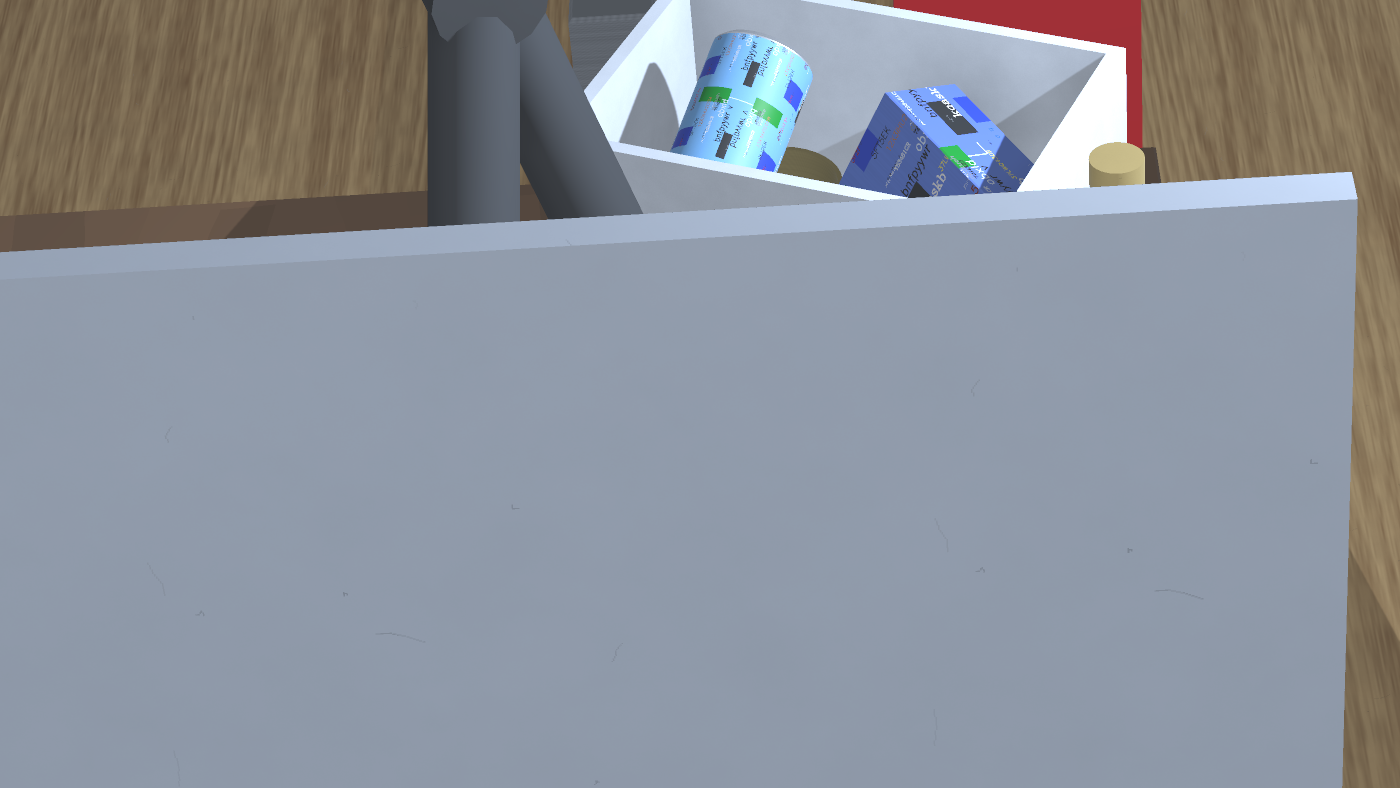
Find which of pixel x=420, y=178 and pixel x=1105, y=104 lies farther from the camera.
(A) pixel x=420, y=178
(B) pixel x=1105, y=104
(A)
What's the distance from my viewpoint to pixel x=473, y=176?
(A) 3.97 meters
(B) 2.31 meters
(B)
Quick sanity check: pixel x=518, y=16 more than 5 meters out from the camera?
(A) Yes
(B) No
(B)
Need depth of pixel x=657, y=211 from the camera.
(A) 1.47 meters
(B) 2.57 meters
(C) 4.51 meters
(D) 0.84 meters
(B)
What's the z-distance of pixel x=462, y=452 from the camera?
(A) 0.96 meters
(B) 1.84 meters
(C) 3.52 meters
(B)
